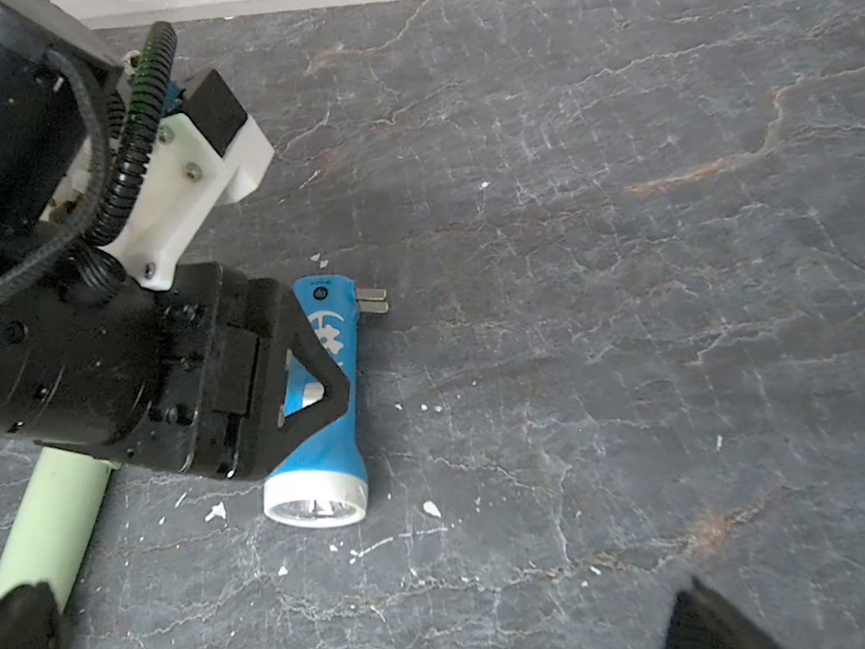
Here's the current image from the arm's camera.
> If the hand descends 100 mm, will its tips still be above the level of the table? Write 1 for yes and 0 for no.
1
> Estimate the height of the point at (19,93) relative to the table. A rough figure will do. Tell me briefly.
Its height is 241 mm.
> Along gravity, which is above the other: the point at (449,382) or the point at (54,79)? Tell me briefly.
The point at (54,79) is higher.
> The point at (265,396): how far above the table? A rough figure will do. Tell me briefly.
Its height is 121 mm.
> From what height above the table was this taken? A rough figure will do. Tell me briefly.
The camera is at 316 mm.
